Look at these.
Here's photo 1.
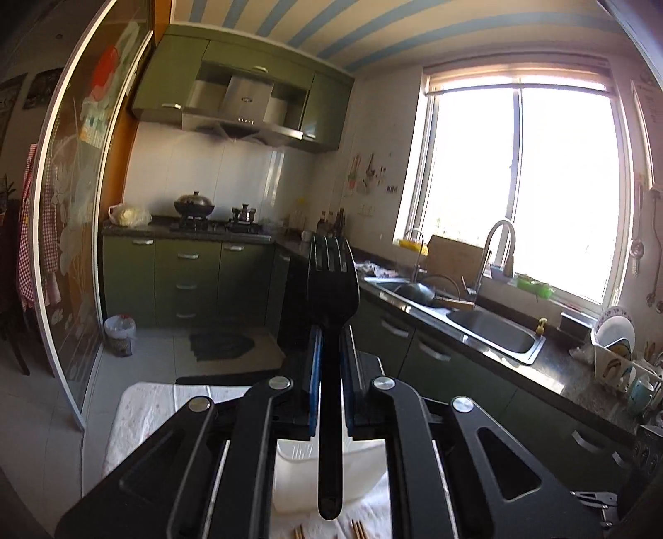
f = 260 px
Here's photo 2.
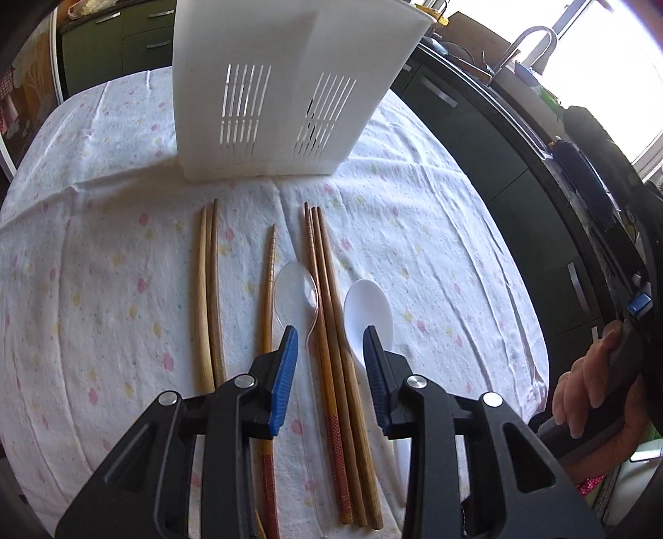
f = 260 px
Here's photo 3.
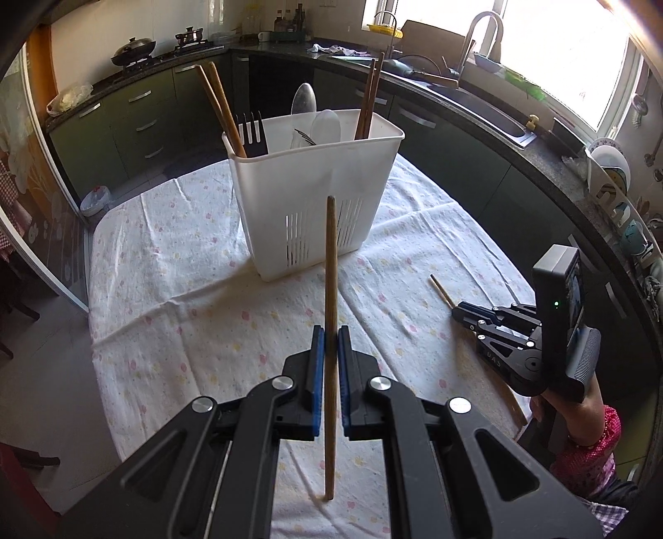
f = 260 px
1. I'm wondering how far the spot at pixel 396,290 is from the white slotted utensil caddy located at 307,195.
0.159 metres.
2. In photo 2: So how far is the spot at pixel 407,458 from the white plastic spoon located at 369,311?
0.110 metres.
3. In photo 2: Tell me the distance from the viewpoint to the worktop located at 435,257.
0.219 metres.
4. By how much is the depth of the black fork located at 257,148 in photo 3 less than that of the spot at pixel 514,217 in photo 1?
0.885 metres.
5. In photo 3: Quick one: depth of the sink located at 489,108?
0.714 metres.
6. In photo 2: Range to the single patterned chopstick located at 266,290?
0.152 metres.
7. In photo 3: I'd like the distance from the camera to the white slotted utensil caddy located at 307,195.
0.194 metres.
